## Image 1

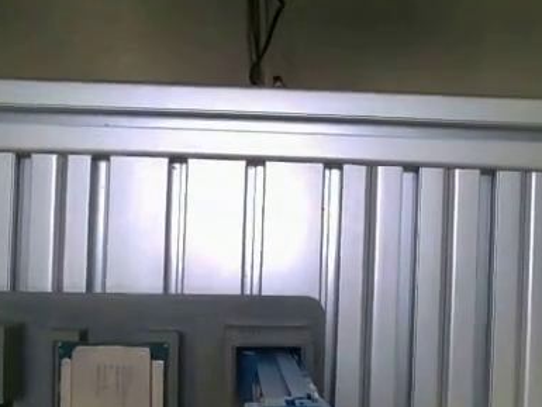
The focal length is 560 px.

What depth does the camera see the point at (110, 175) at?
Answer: 28.3 cm.
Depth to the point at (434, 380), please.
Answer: 27.5 cm.
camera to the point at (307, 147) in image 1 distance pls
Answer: 28.8 cm.
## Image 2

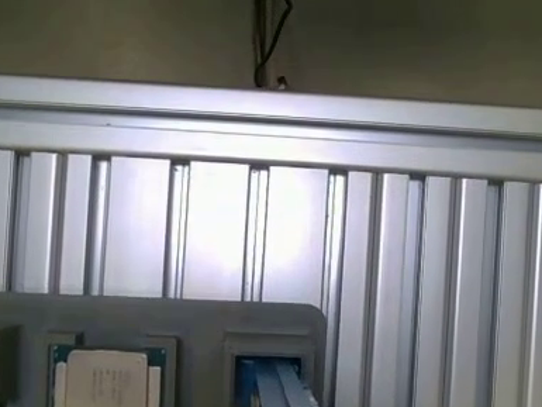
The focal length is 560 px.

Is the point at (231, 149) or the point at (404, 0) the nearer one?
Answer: The point at (231, 149).
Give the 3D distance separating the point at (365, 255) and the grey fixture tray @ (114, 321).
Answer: 12.7 cm.
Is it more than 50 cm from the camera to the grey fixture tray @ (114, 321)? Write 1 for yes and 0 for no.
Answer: 0
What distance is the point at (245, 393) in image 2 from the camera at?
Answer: 22.6 cm.
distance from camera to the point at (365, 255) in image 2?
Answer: 27.8 cm.
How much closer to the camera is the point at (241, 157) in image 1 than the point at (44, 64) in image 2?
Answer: 85.7 cm.
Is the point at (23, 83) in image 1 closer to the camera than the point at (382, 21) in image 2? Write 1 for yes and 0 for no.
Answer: 1
